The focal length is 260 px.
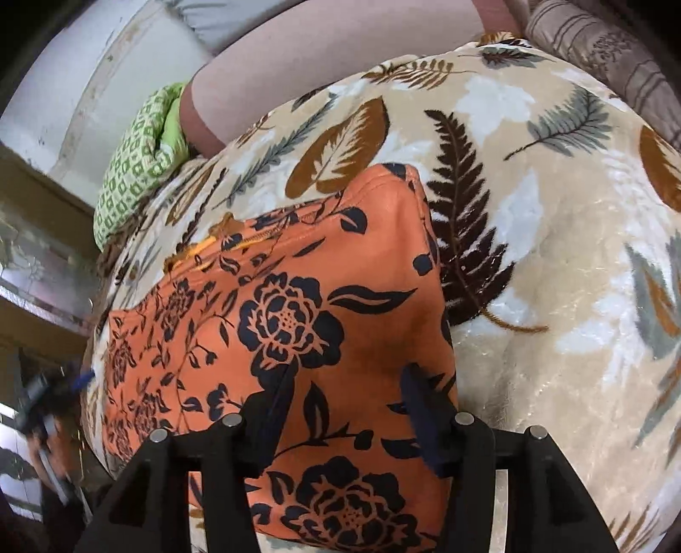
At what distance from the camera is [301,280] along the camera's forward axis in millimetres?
157

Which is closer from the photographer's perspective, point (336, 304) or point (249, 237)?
point (336, 304)

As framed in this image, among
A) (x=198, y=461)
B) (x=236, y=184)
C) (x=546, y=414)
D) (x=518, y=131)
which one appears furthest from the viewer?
(x=236, y=184)

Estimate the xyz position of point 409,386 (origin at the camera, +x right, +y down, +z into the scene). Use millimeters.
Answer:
(27, 36, 100)

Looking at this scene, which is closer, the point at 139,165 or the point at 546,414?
the point at 546,414

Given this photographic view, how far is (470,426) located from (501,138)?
219 millimetres

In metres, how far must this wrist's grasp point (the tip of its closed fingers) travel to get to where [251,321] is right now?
0.074

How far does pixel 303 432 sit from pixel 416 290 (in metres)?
0.093

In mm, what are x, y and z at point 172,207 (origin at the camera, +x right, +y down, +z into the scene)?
(-376, -200, 463)

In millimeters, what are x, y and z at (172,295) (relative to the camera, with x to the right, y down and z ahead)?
(-203, -3, 263)

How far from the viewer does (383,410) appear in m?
0.115

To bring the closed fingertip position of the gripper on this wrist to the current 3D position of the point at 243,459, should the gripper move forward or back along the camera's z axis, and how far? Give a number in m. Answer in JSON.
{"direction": "back", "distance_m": 0.065}

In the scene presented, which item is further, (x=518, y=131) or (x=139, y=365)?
(x=139, y=365)

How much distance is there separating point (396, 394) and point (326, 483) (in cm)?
5.8

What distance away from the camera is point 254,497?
113 millimetres

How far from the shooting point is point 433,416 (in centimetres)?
8.0

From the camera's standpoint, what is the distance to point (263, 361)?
151 millimetres

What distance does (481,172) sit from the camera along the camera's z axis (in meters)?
0.165

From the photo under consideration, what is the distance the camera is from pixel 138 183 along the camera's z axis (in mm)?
462

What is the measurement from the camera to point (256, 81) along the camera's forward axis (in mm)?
380

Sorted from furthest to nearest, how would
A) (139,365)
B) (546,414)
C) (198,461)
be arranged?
(139,365), (546,414), (198,461)

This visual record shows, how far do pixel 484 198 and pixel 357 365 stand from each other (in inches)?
5.69

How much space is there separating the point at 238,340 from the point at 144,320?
240 mm

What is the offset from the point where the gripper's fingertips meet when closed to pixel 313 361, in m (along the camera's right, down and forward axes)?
(-0.017, -0.003, 0.005)

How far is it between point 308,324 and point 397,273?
0.055 m

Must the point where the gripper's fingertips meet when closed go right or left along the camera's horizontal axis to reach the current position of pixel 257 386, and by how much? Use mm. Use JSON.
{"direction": "left", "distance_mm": 53}

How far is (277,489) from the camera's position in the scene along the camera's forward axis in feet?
0.366
